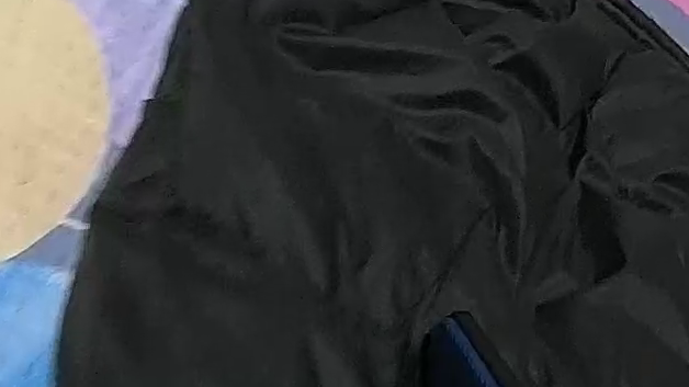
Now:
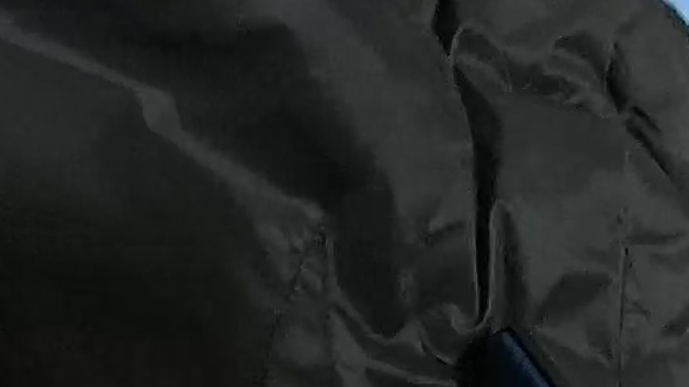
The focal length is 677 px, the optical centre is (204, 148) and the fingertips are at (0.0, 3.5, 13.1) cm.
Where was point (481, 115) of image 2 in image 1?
[610, 216]
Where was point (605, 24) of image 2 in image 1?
out of view
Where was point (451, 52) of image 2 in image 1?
[577, 171]
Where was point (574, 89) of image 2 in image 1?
[671, 210]
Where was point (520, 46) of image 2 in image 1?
[628, 175]
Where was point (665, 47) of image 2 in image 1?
out of view
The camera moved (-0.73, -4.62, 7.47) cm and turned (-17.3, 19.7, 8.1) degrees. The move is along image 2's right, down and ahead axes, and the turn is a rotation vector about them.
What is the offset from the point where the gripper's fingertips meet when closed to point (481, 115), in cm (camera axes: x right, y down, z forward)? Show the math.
Same point in image 1: (610, 216)
Lens distortion: too large to triangulate
Depth ≈ 12.7 cm
Right of the camera ≈ 5.5 cm
Down from the camera ≈ -0.7 cm
From the fingertips = (right, down, depth) - fingertips = (5.5, -0.7, 12.7) - (0.0, 3.5, 13.1) = (5.5, -4.2, -0.4) cm
Between the fingers? no
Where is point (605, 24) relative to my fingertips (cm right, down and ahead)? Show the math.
Same point in image 1: out of view, so can't triangulate
Depth ≈ 16.5 cm
Right of the camera ≈ 11.3 cm
Down from the camera ≈ -3.5 cm
From the fingertips = (right, down, depth) - fingertips = (11.3, -3.5, 16.5) - (0.0, 3.5, 13.1) = (11.3, -7.0, 3.4) cm
Between the fingers? no
